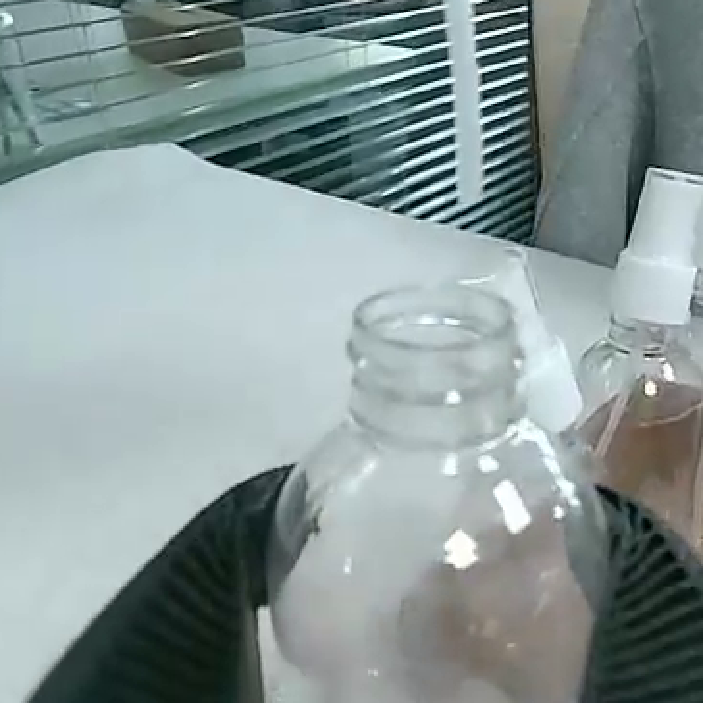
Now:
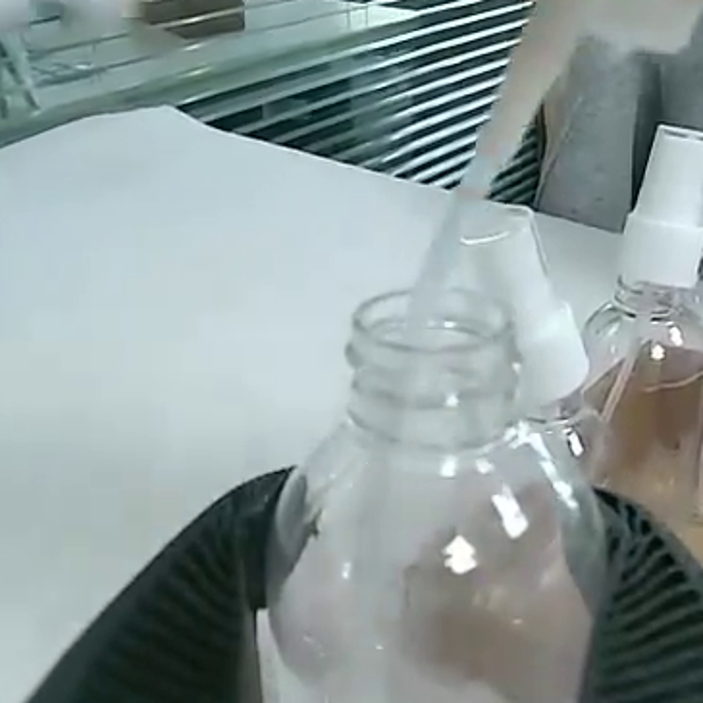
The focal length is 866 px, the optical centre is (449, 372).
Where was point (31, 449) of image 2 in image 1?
[29, 484]
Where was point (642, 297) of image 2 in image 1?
[635, 334]
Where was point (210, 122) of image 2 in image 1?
[210, 158]
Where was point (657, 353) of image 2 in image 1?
[650, 389]
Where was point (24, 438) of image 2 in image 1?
[22, 472]
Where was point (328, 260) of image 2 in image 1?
[326, 295]
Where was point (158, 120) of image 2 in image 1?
[158, 156]
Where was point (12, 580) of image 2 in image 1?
[9, 616]
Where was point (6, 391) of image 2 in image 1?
[5, 426]
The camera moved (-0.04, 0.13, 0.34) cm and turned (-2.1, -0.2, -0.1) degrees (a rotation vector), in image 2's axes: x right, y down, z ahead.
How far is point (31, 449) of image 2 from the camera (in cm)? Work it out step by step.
Same point in image 1: (29, 484)
Lens distortion: small
Corrected for the turn = (29, 484) rotated by (2.1, 0.2, 0.1) degrees = (34, 451)
Shift in x = 34 - 31 = 3 px, too small to triangulate
Depth by eye ≈ 37.7 cm
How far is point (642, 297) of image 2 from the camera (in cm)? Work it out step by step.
Same point in image 1: (635, 334)
Lens distortion: small
Corrected for the turn = (635, 334) rotated by (2.1, 0.2, 0.1) degrees = (639, 302)
Shift in y = 302 - 297 = 5 px, too small to triangulate
Depth by eye ≈ 24.0 cm
